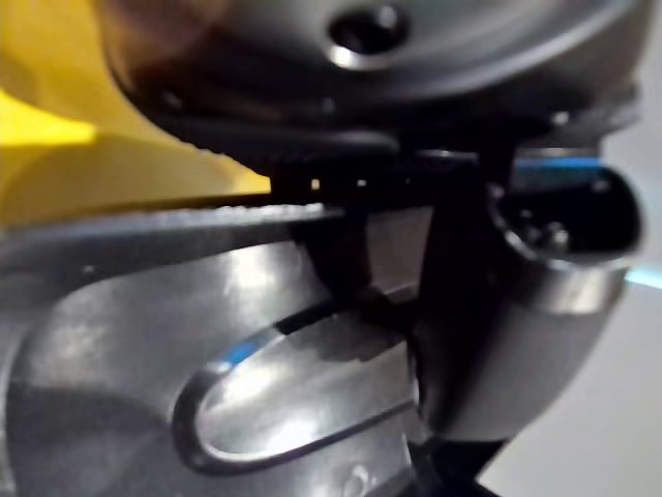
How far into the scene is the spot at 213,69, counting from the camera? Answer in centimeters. 4.5
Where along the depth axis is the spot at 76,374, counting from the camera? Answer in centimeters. 5.9
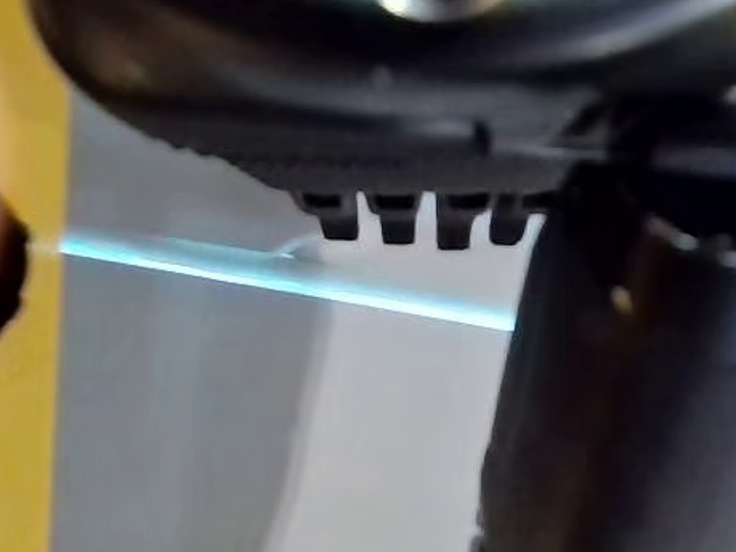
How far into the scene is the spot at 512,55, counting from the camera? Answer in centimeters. 4.8
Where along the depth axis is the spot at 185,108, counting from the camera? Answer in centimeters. 5.3
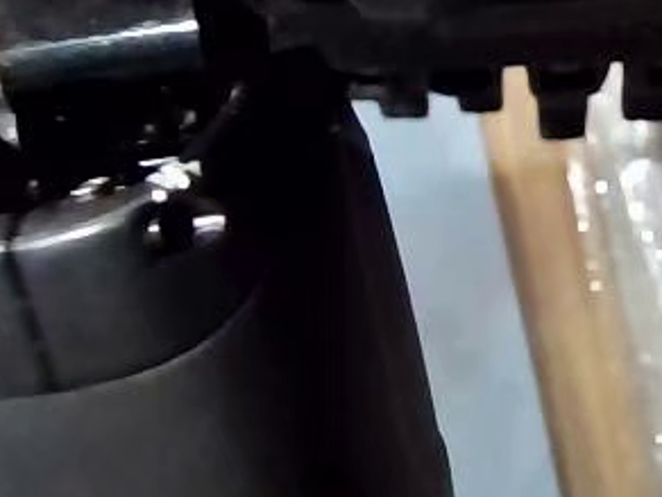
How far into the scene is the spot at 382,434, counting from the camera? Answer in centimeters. 7.7
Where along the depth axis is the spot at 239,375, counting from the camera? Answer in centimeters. 6.4
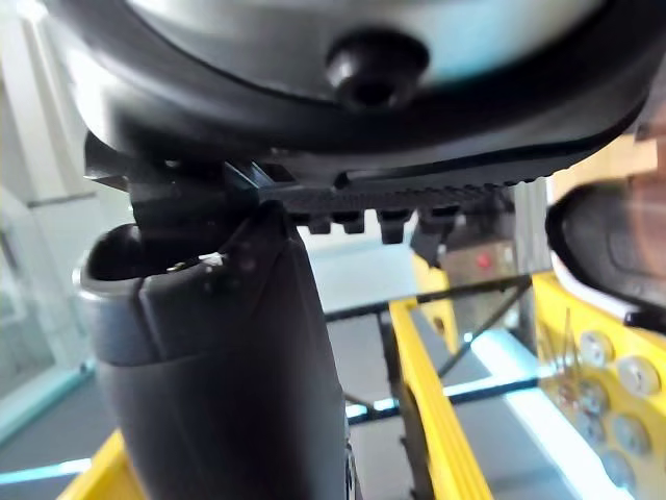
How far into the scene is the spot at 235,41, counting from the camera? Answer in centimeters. 4.3
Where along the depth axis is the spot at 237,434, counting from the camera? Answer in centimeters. 6.3
